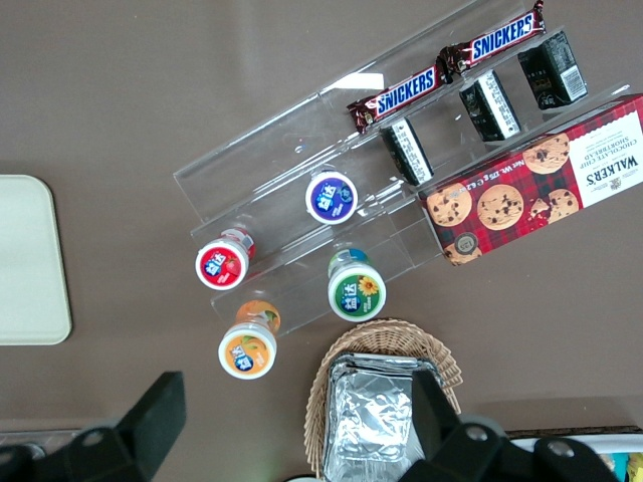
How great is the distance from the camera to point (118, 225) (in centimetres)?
57.8

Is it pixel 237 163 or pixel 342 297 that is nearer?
pixel 342 297

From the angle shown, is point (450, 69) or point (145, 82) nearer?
point (450, 69)

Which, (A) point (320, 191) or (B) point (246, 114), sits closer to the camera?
(A) point (320, 191)

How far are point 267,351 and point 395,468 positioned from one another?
359 millimetres

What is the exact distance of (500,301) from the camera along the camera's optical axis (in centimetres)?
61.2

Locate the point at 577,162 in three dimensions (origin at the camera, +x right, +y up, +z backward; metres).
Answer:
(0.235, 0.072, -0.379)

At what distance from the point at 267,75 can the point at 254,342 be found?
0.35 m

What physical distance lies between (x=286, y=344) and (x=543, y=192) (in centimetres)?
41.6

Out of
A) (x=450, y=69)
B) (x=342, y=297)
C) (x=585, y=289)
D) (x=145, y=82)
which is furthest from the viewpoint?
(x=585, y=289)

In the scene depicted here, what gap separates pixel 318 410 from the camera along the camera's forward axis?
0.61 metres

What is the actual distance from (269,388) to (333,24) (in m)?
0.54

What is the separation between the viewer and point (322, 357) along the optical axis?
0.63 meters

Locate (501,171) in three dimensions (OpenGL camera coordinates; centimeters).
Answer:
(16.6, 6.4, -38.2)

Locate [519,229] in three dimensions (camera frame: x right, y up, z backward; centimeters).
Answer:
(18.9, 0.8, -39.4)

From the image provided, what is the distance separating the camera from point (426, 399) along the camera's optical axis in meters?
0.12

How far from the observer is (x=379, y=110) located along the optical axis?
43.6cm

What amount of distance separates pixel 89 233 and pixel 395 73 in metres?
0.49

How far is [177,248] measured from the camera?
23.07 inches

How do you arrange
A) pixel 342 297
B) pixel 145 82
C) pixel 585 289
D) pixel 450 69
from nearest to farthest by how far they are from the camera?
pixel 342 297
pixel 450 69
pixel 145 82
pixel 585 289

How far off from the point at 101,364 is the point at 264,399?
259mm

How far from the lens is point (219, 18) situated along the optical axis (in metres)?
0.53

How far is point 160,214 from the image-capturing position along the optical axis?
57.6 cm
